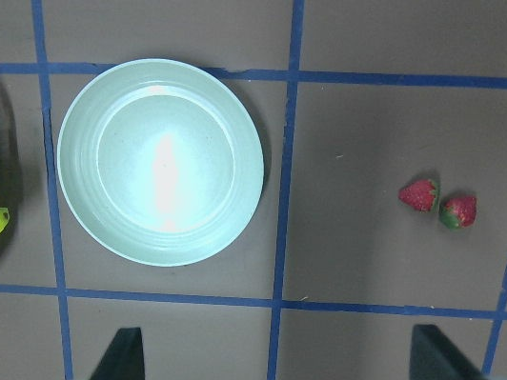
Vertical misalignment, gripper frame, to the plate at <161, 162>: how much and which way? Report lengths in millimetres. Answer in JSON. Positive means up.
Answer:
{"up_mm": 43}
How far do I shift left or right to line up with the plate at <161, 162>? Report lengths in millimetres. Answer in JSON. Use signs: + is right.
Answer:
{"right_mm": -99}
Still short of the strawberry at <421, 194> after the jaws advance 360 millimetres straight ahead? Answer in JSON.
Answer:
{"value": false}
Which way should you move, and how far in each direction, so you point directly at the strawberry at <421, 194>? Report lengths in millimetres. Answer in JSON. Positive means right and up.
Answer:
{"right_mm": 148, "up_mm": 15}
